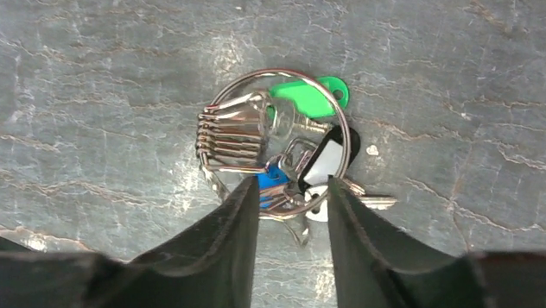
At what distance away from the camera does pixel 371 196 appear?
0.712 ft

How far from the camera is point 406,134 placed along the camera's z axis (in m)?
0.209

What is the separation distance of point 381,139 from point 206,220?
0.139m

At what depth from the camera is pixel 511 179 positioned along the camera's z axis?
0.670ft

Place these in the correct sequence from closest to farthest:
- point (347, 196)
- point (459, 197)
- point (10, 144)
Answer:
1. point (347, 196)
2. point (459, 197)
3. point (10, 144)

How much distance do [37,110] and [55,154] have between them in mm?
30

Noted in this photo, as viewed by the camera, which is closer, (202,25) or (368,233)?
(368,233)

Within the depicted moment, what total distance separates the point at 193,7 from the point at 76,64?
0.269ft

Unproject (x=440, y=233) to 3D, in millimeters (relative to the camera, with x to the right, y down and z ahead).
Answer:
(100, 47, 217)

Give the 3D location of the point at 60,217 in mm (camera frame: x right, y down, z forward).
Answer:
(-140, 42, 256)

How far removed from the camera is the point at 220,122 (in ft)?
0.737

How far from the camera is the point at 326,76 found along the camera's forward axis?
0.692 feet

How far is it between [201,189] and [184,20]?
0.102 m

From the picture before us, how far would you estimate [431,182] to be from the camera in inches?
8.35

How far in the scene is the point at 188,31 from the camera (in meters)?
0.219

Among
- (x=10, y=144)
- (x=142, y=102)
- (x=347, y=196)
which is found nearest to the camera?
(x=347, y=196)

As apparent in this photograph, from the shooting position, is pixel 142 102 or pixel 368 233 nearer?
pixel 368 233

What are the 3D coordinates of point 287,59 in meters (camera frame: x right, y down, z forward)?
(0.009, -0.055, 0.213)

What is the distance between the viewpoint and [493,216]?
0.689 ft

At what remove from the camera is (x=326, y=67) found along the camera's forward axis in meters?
0.210

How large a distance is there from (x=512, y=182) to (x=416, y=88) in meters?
0.078

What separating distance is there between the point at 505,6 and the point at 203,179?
19.8cm

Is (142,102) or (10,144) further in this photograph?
(10,144)
